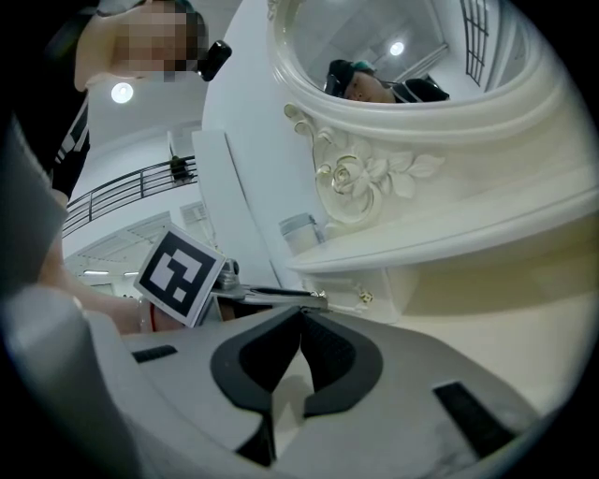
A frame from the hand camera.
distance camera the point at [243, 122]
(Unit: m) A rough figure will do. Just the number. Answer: 0.59
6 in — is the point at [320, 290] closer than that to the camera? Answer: no
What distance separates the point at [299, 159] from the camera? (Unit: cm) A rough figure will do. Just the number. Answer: 38
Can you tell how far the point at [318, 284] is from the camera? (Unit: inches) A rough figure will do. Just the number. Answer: 8
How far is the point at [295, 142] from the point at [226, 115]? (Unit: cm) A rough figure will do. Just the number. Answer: 92
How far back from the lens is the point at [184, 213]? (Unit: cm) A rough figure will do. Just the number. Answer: 256
